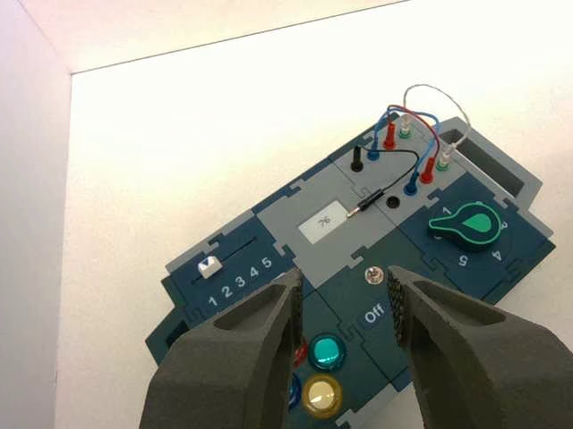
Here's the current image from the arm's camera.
Next: the point at 226,43 or the point at 27,119, which is closer to the camera?

The point at 27,119.

how far behind the point at 377,387, depth-wise, is the point at 260,38?

34.2 cm.

How far is the point at 75,391 from where the picture was taken?

42.0 cm.

